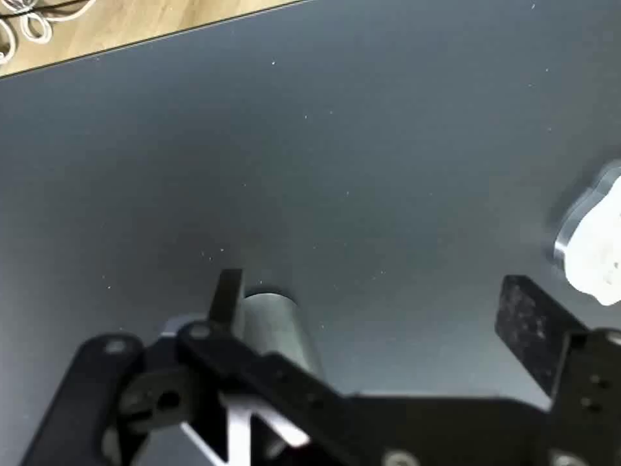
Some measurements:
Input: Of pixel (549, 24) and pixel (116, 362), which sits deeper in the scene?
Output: Pixel (549, 24)
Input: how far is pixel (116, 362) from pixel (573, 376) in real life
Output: Approximately 9.3 cm
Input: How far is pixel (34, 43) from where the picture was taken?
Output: Approximately 98.9 cm
